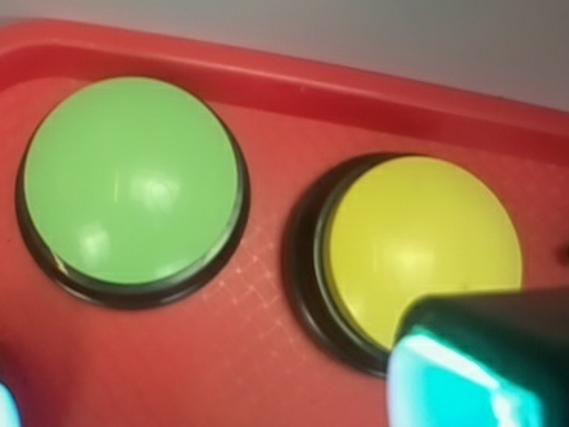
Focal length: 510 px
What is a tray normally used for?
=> A tray is normally used for holding or carrying items.
Give your best guess for how wide the green button @ x=133, y=184 is. Give it in centimetres. Format: JSON
=> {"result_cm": 7.6}
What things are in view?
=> A green button and a yellow button with black bases, a red tray, a grey surface behind it, and parts of what look like gripper fingers at the bottom edge.
Tell me the distance between the camera and the yellow button @ x=419, y=251. Give it in centimetres. Format: JSON
=> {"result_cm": 16.6}
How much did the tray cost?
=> The photo doesn't show a price, so I can't tell what it cost.
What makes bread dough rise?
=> Gas produced by yeast
